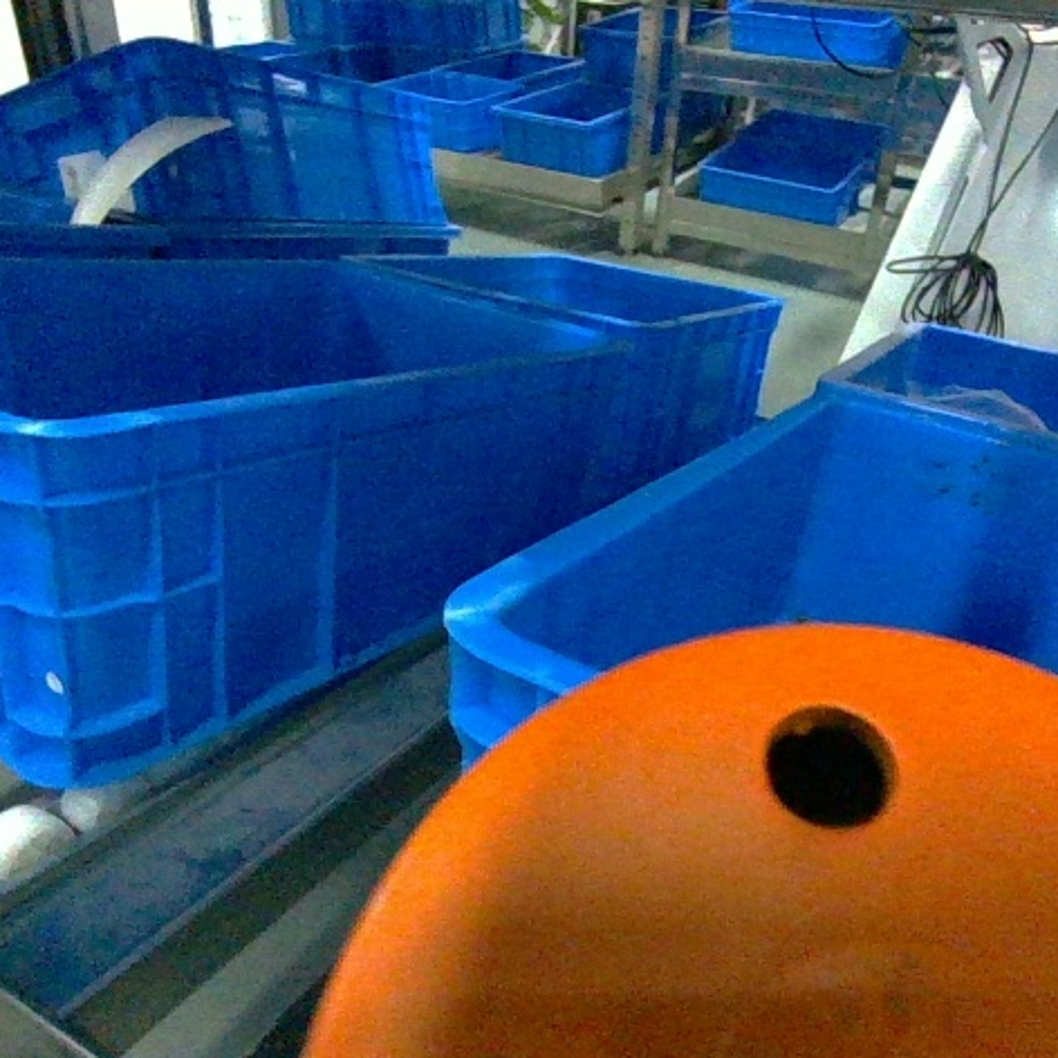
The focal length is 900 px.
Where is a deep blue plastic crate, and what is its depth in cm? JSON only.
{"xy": [314, 146], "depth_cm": 98.8}
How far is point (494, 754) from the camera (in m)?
0.101
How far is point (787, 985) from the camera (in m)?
0.075
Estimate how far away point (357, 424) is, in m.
0.432
